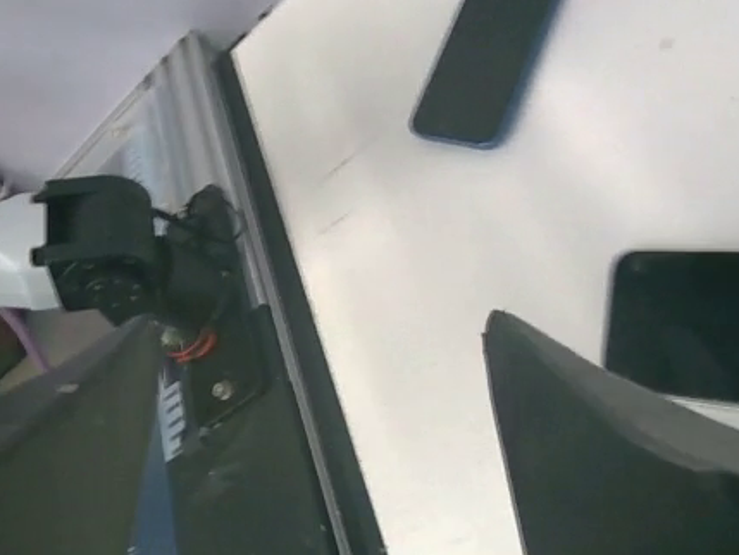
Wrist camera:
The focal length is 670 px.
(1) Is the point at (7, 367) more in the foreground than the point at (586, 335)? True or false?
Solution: False
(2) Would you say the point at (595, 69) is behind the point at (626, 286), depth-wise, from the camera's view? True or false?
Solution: True
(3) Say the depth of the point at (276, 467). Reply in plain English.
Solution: The camera is 445 millimeters from the point at (276, 467).
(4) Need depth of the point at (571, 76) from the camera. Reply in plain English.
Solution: Looks like 396 millimeters.
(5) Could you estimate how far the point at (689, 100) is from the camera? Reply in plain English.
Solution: It's roughly 350 millimeters from the lens.
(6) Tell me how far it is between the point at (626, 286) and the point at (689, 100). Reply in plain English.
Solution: The distance is about 104 millimeters.
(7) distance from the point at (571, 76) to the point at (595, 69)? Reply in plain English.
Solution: approx 14 millimeters
